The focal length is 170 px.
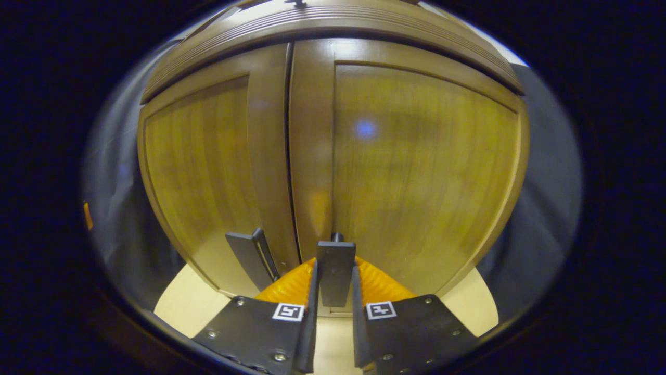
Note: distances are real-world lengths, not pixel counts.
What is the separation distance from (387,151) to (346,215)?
0.254 ft

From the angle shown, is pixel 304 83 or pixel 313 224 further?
pixel 313 224

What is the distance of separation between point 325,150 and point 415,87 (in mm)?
99

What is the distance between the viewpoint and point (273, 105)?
104mm

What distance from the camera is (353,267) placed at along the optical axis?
0.123m

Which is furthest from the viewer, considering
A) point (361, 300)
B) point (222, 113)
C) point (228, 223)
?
point (228, 223)

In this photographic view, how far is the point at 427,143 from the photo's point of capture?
0.405ft

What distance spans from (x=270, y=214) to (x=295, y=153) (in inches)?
2.86

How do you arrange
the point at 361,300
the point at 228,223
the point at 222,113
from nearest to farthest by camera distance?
the point at 361,300 < the point at 222,113 < the point at 228,223

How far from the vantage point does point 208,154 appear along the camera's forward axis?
0.134 metres

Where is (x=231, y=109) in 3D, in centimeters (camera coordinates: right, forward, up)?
(-9.3, 11.4, 8.4)

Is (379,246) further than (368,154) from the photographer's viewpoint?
Yes

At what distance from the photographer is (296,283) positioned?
0.101m

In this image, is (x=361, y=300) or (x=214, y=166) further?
(x=214, y=166)

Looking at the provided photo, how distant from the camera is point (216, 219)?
172 mm

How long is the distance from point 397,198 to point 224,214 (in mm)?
193

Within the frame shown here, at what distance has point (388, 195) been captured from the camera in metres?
0.148

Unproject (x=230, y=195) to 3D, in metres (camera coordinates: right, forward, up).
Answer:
(-0.111, 0.154, -0.004)

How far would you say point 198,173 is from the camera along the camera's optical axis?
0.144 m

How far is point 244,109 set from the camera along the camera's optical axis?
114mm

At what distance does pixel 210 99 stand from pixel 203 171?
89 mm

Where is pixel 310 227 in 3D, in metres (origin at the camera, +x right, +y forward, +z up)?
(-0.023, 0.157, -0.040)
